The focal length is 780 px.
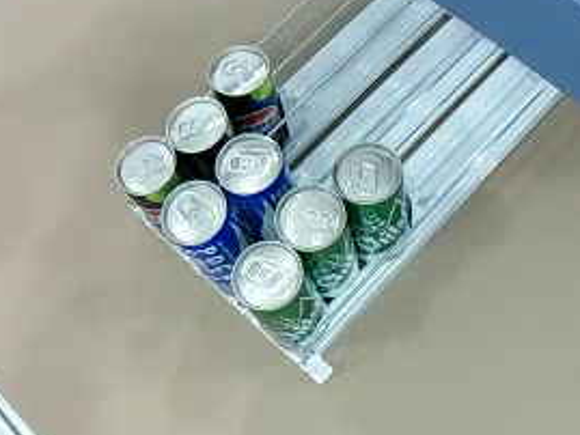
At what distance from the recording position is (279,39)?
0.80m

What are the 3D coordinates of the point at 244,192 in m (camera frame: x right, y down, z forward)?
(-0.034, -0.018, 0.574)

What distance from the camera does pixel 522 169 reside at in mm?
686

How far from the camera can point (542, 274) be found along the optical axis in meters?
0.65

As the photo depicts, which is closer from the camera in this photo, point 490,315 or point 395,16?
point 490,315

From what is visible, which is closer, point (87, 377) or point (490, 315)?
point (490, 315)

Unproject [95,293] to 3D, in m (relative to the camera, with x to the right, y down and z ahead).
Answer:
(-0.187, 0.071, 0.728)

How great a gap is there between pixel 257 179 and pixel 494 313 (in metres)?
0.24

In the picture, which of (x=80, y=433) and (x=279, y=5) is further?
(x=279, y=5)

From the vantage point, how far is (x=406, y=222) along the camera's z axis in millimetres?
629

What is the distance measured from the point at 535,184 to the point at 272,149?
253mm

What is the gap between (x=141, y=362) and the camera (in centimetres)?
69.2

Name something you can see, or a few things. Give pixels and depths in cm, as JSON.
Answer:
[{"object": "dispenser lanes", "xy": [423, 93], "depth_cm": 73.2}]

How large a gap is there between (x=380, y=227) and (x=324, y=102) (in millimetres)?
198

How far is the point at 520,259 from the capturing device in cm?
65.5

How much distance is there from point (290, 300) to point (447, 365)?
0.17 m

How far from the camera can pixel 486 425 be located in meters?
0.61

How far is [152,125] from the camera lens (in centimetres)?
78.6
